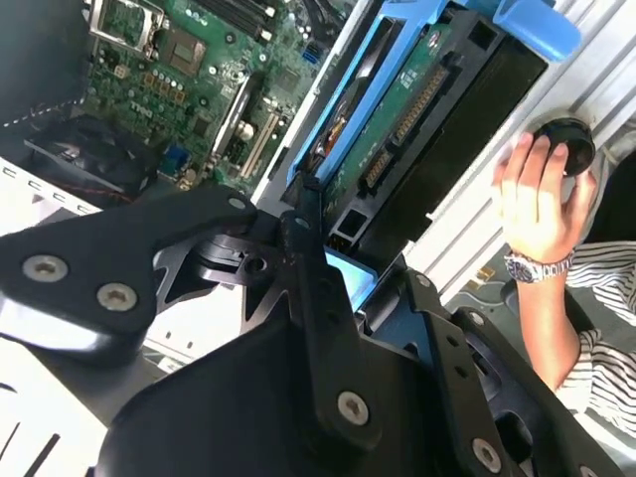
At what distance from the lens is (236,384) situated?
66 mm

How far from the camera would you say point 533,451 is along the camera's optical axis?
8.4cm

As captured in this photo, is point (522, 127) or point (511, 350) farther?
point (522, 127)

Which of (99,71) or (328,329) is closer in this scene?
(328,329)

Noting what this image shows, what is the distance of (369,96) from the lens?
139 mm

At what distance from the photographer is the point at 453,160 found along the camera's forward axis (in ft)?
0.37

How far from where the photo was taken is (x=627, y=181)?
2.087ft

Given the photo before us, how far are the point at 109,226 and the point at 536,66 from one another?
0.358 feet

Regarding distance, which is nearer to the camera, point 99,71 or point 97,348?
point 97,348

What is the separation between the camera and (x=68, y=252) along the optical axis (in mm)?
70

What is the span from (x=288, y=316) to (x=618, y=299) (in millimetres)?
893

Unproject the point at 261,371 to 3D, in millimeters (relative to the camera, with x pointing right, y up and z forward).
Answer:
(-10, -24, 71)

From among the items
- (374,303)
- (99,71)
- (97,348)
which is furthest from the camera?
(99,71)

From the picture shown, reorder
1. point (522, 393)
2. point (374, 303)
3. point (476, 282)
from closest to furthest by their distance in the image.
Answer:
point (522, 393), point (374, 303), point (476, 282)

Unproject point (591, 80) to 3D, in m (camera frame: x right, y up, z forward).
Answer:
(0.291, 0.165, 0.412)

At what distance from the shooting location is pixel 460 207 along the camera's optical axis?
1.640 feet

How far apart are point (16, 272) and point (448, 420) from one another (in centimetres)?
7.8

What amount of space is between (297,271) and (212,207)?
30 mm

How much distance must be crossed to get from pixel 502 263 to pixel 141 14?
143.0 centimetres

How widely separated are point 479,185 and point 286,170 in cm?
28.5

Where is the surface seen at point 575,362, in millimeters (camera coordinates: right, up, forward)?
(389, -188, 584)

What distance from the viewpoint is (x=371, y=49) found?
16.9 cm

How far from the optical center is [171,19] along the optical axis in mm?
399
